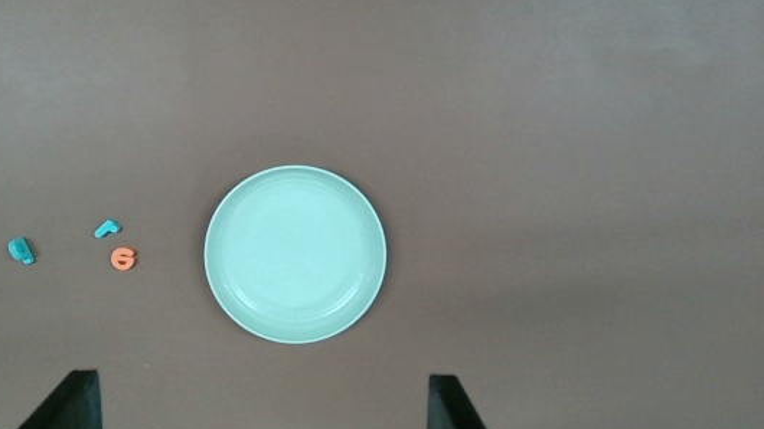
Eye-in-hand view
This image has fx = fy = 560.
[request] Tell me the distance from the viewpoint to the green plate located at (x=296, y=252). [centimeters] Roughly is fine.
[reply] 63
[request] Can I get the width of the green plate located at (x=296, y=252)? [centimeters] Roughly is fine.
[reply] 20
